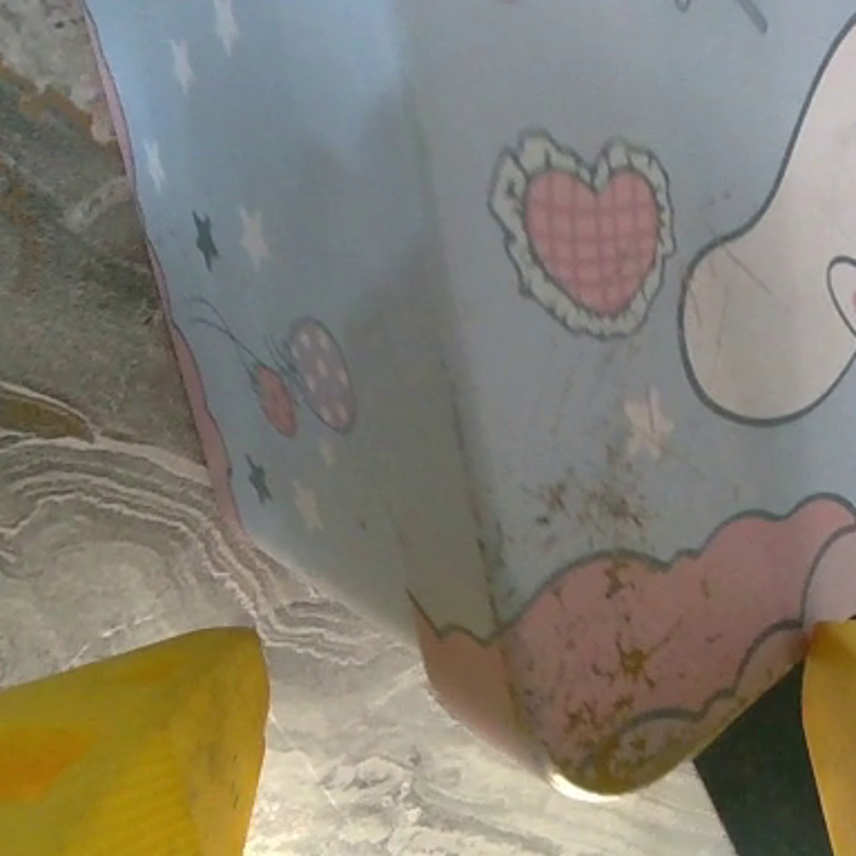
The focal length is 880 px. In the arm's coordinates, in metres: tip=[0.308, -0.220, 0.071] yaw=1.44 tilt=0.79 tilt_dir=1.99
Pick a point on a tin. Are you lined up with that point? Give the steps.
Tin: pixel (687, 255)
Going straight down, the gripper lands at: (295, 552)
Offset right in the image ≈ -0.002 m
Offset up in the image ≈ 0.044 m
Image right, in the arm's axes = (cos(yaw), sin(yaw)) = (cos(1.44), sin(1.44)) = (0.130, 0.991)
Image up, in the arm's axes = (-sin(yaw), cos(yaw)) = (-0.991, 0.130)
Move = offset right × image right + offset up × image up = -0.002 × (0.130, 0.991) + 0.044 × (-0.991, 0.130) = (-0.044, 0.004) m
New position = tip + move = (0.308, -0.220) + (-0.044, 0.004) = (0.264, -0.216) m
Length of the move = √((-0.044)² + 0.004²) = 0.044 m
Lined up (within 0.02 m)? 0.044 ≥ 0.02, so no
